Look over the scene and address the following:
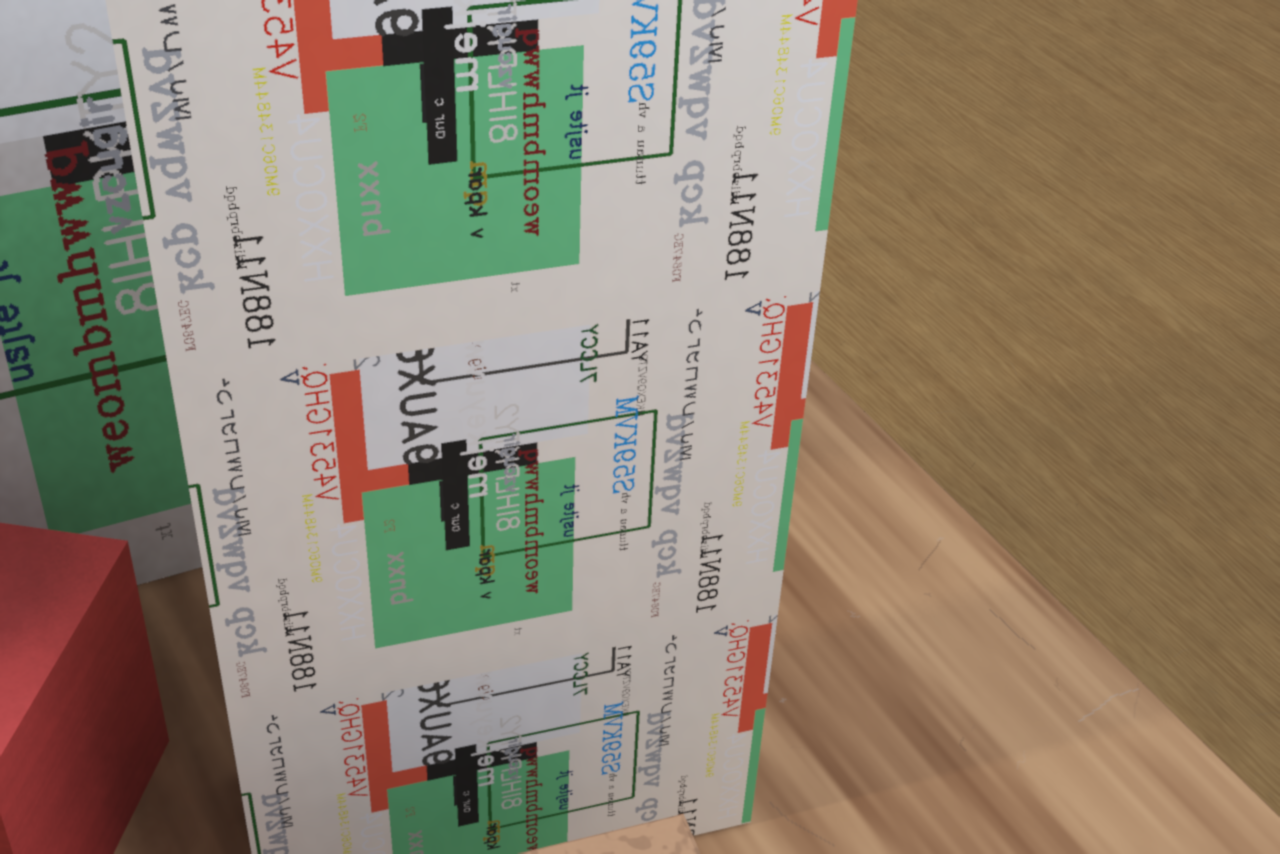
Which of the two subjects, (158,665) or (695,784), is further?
(158,665)

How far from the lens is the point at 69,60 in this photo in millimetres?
270

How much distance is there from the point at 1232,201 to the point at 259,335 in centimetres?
229.7

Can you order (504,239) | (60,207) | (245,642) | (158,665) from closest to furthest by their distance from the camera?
(504,239), (245,642), (60,207), (158,665)

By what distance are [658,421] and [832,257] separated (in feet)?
6.406

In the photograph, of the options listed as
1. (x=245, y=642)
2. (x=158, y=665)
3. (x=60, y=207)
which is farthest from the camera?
(x=158, y=665)

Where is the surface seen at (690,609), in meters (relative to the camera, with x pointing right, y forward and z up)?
(0.008, 0.260, -0.028)

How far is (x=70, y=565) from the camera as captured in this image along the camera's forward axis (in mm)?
273

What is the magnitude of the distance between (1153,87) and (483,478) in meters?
2.533

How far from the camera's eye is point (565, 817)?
283 millimetres

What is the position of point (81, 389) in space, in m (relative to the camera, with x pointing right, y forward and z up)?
(-0.103, 0.307, 0.007)

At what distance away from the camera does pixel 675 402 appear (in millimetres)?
232

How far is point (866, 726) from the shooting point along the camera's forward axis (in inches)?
12.59

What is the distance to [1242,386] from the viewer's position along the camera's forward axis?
77.75 inches

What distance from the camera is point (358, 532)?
229 mm

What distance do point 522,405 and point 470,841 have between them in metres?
0.091

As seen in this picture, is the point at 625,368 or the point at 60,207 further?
the point at 60,207

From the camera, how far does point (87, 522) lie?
0.326m

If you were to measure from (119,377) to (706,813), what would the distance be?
0.134 meters

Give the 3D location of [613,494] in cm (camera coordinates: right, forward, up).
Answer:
(-0.4, 24.0, -1.0)

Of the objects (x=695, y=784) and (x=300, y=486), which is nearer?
(x=300, y=486)

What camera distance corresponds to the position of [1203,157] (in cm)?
240.4

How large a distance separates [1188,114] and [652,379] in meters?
2.465
